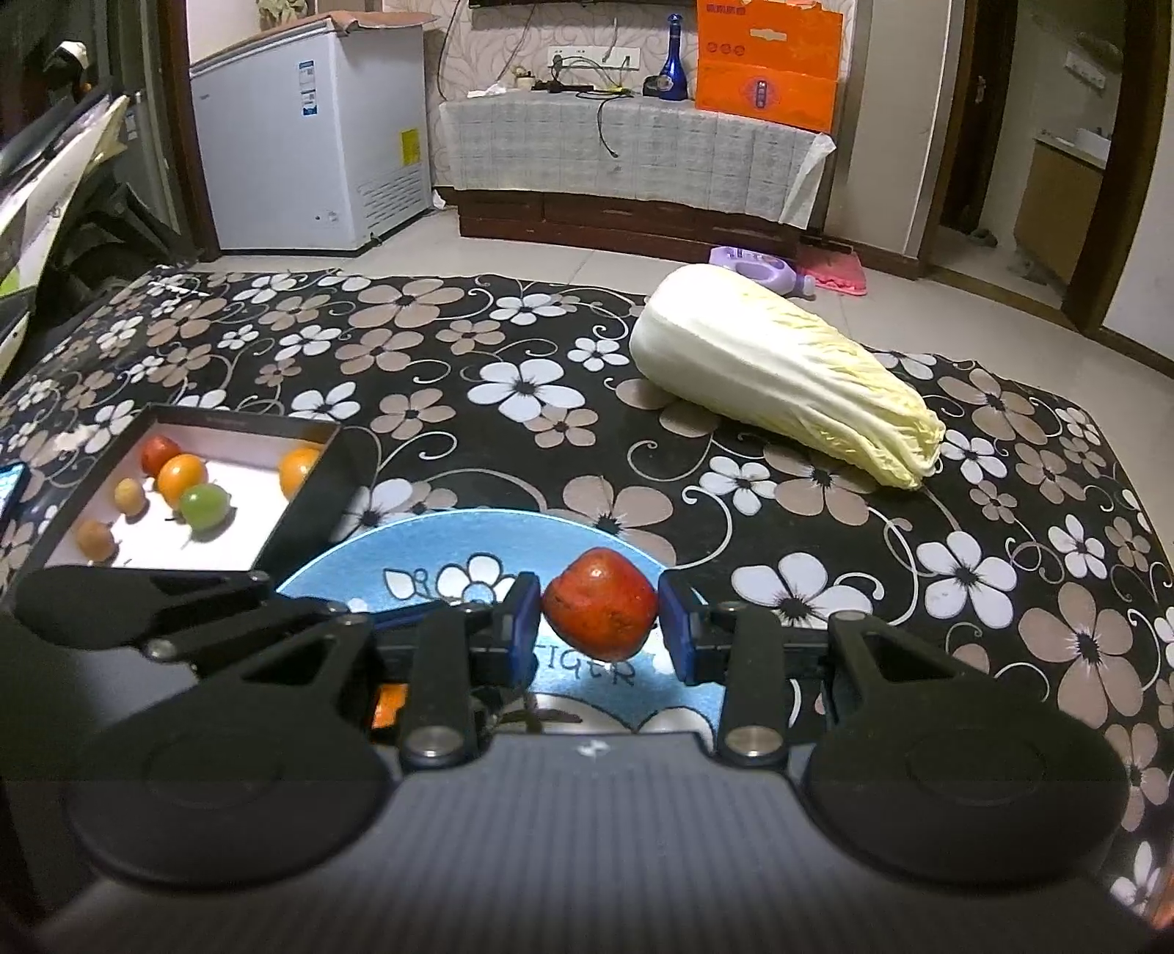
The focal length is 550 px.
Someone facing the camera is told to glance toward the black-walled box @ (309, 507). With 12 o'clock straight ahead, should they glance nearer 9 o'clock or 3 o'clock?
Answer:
3 o'clock.
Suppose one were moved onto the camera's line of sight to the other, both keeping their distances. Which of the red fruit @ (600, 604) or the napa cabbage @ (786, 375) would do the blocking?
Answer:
The red fruit.
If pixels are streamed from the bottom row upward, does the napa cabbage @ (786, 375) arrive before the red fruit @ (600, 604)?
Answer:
No.
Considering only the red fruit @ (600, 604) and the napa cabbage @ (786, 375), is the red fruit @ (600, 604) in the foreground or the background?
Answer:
The foreground.
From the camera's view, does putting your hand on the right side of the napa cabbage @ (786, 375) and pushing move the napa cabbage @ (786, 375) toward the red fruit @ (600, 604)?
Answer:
Yes.
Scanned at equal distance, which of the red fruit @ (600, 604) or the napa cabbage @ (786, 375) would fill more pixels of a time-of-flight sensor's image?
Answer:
The napa cabbage.
